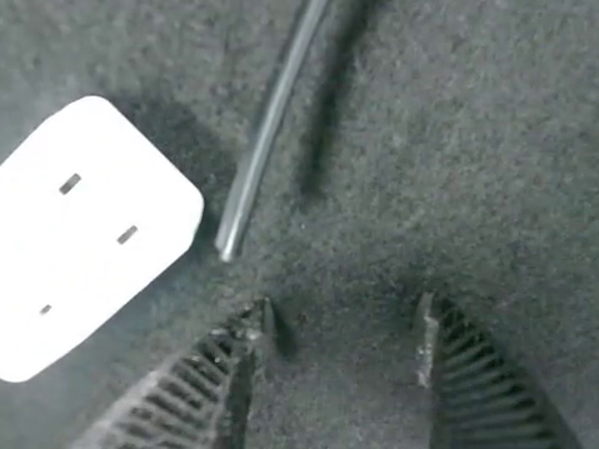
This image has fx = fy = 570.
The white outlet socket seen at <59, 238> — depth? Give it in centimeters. The white outlet socket seen at <59, 238> lies at roughly 11.4 centimeters from the camera.
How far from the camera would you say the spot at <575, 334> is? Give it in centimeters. Along the camera's viewing axis, the spot at <575, 334> is 12.3 centimeters out.
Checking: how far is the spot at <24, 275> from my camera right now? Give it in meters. The z-distance from the camera to the spot at <24, 275> is 0.116 meters.
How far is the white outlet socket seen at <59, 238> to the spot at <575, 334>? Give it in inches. The 3D distance between the white outlet socket seen at <59, 238> and the spot at <575, 334> comes to 4.4 inches.
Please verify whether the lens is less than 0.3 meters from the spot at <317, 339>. yep
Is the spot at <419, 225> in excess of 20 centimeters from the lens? nope
